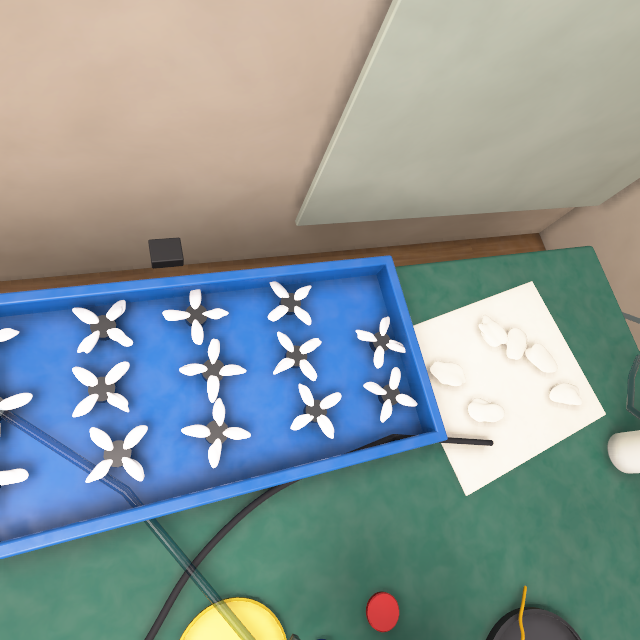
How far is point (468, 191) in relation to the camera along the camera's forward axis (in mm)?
1536

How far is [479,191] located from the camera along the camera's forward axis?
1.555 meters

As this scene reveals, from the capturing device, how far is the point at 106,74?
0.872 meters

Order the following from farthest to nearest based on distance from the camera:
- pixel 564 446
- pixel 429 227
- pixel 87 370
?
1. pixel 429 227
2. pixel 564 446
3. pixel 87 370

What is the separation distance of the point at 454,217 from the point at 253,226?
839mm

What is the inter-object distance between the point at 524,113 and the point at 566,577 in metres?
1.091

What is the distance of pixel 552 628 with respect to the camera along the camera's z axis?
2.878 ft

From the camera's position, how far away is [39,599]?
67.8 centimetres

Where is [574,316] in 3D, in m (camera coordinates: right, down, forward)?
(0.647, -0.009, 1.168)

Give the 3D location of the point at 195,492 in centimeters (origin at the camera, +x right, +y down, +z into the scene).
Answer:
(-19.9, 27.6, 73.4)

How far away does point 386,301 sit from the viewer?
100.2cm

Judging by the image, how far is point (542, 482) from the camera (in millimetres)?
982

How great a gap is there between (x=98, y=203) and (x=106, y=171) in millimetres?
141

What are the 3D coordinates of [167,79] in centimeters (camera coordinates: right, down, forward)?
(-30.4, -47.9, 91.5)

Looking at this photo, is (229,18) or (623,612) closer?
(229,18)

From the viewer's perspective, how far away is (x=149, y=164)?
1.137 meters

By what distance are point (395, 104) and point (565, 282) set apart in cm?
63.0

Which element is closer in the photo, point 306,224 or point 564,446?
point 564,446

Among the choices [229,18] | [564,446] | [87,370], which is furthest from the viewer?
[564,446]

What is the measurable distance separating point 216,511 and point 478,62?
103.8cm

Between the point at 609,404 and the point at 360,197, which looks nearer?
the point at 609,404

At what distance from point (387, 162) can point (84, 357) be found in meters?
0.902

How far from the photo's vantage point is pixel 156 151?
3.608 ft
